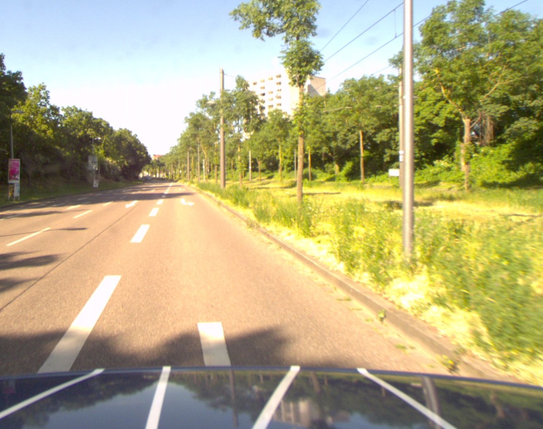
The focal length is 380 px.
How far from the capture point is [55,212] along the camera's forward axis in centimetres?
1633

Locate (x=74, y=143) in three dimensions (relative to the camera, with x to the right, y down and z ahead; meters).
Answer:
(-22.30, -7.88, 38.59)

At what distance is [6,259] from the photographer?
22.6ft

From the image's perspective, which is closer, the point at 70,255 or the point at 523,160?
the point at 70,255

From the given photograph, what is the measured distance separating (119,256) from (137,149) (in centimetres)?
6988

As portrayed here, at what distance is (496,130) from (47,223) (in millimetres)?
43522

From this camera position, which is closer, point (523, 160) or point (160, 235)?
point (160, 235)

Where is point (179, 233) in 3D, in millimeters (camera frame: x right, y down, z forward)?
(-2661, 566, 10532)

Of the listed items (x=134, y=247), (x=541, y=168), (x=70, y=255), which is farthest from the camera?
(x=541, y=168)

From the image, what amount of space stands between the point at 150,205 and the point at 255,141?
4135 cm

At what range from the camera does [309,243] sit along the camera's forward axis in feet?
25.9

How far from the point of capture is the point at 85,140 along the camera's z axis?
3901cm

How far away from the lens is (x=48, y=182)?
35211 mm

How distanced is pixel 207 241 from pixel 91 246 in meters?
2.83

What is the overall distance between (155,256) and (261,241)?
2.64 meters

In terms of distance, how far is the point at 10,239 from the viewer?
937 centimetres

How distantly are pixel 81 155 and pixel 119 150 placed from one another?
20.4 meters

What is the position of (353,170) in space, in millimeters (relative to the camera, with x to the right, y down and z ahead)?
(10681, -6428, 59624)

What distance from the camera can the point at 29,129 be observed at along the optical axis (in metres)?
27.3

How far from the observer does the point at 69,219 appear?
13.7m

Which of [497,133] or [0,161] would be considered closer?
[0,161]

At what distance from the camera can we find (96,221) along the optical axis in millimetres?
13027

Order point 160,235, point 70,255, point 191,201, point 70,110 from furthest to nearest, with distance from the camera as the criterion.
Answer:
point 70,110 → point 191,201 → point 160,235 → point 70,255
